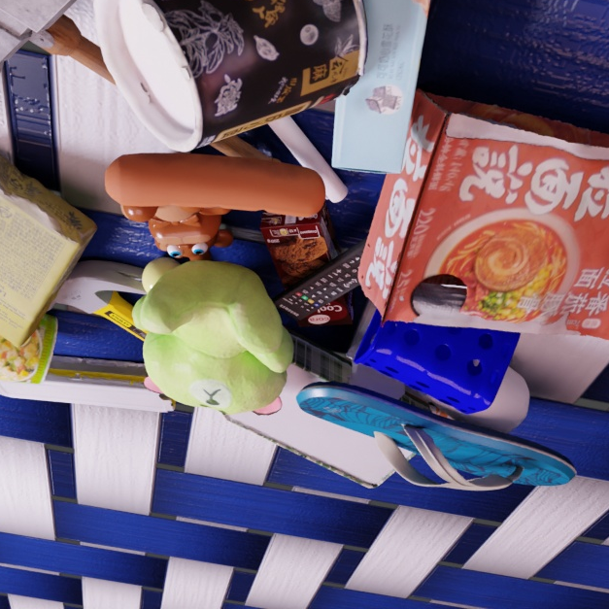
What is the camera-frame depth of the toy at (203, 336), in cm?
79.8
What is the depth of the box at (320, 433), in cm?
93.4
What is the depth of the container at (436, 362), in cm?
78.1
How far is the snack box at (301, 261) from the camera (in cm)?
78.9
